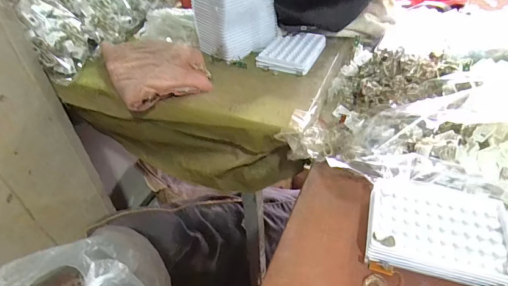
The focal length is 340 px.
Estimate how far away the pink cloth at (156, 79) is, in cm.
58.7
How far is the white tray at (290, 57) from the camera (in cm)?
62.4
